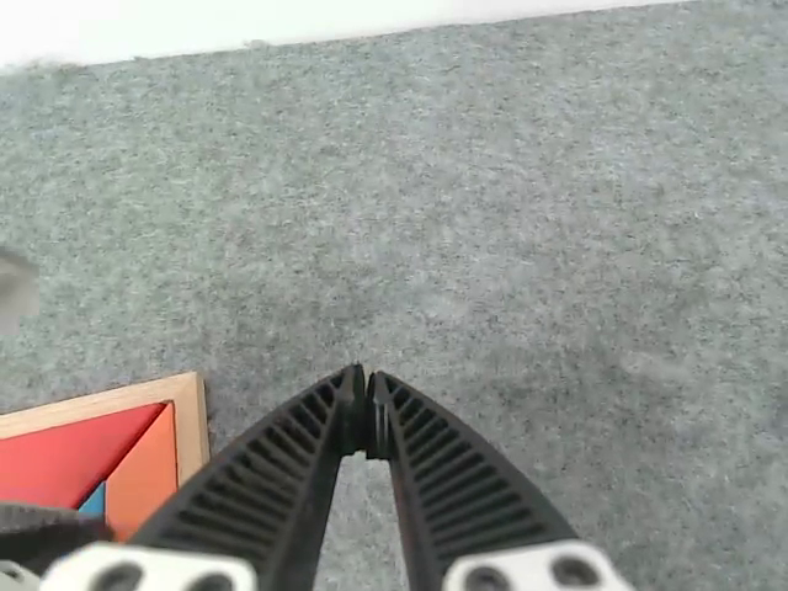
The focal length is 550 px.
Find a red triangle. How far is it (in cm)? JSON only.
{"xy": [53, 467], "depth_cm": 20.5}
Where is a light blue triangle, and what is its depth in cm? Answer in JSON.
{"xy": [94, 505], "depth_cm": 19.8}
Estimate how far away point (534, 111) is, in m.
0.30
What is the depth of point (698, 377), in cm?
22.2
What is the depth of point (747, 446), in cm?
20.8
